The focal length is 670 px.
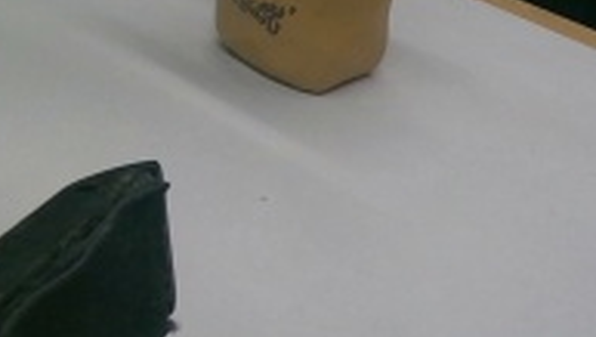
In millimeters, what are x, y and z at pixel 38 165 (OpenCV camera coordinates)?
(-88, -1, 251)

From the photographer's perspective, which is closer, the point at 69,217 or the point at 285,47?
the point at 69,217

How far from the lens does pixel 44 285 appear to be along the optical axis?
6.8cm

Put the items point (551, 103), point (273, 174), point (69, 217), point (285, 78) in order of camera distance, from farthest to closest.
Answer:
1. point (551, 103)
2. point (285, 78)
3. point (273, 174)
4. point (69, 217)

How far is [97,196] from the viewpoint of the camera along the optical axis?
8.5 centimetres

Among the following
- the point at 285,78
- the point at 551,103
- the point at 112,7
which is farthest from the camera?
the point at 112,7

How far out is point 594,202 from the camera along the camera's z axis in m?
0.270

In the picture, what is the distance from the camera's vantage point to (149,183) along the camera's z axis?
8.8cm

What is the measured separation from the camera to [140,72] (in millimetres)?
314

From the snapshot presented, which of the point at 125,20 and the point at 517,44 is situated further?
the point at 517,44

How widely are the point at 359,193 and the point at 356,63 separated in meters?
0.084

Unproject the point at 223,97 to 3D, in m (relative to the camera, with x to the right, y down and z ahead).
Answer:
(-0.031, -0.032, 0.306)

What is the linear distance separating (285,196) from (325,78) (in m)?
0.081

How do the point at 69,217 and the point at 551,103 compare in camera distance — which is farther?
the point at 551,103

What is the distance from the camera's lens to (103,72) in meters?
0.310

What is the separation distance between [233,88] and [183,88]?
22mm

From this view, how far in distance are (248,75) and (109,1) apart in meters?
0.100

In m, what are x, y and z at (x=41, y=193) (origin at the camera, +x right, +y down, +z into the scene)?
(-0.083, 0.008, 0.239)

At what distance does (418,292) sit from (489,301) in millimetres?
24

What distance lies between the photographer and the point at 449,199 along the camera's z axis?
0.260 meters

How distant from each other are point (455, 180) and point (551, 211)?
41 millimetres

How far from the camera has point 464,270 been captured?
0.746 feet

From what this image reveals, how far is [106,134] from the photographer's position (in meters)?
0.271
